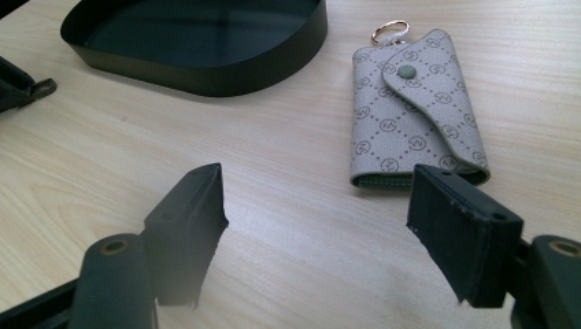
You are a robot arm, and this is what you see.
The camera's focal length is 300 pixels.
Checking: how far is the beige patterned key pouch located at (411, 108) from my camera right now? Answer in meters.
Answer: 0.159 m
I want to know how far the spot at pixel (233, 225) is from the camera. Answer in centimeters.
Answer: 17.0 cm
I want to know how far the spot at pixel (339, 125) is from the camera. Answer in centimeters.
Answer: 19.4 cm
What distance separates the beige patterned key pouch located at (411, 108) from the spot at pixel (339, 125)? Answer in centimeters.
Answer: 4.9 cm
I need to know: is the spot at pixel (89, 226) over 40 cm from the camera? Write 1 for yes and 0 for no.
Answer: 0
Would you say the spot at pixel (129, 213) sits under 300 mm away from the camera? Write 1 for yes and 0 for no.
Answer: 1
